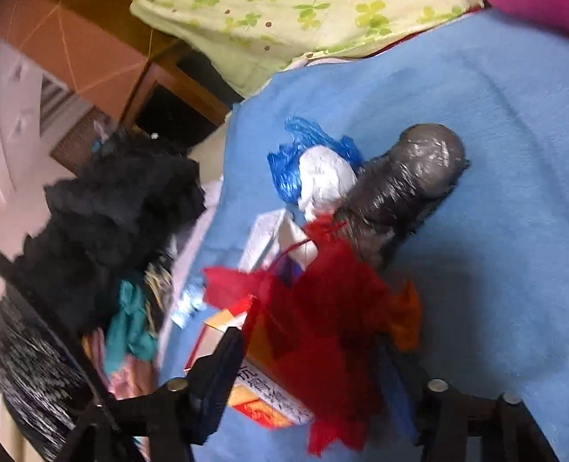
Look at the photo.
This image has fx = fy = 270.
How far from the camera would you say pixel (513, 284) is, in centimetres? 10.8
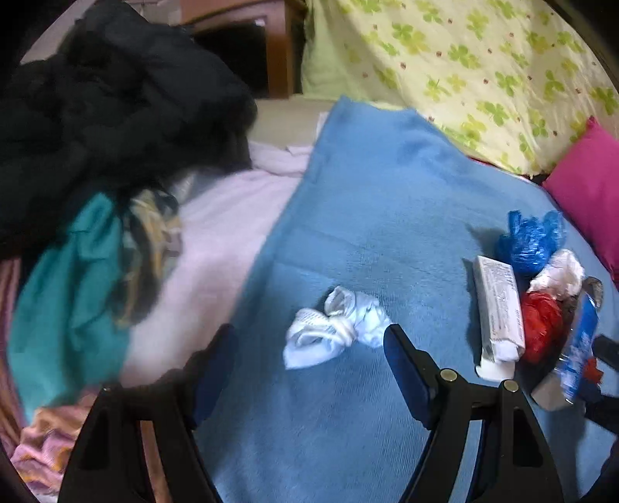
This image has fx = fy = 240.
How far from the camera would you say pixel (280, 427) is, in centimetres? 13.0
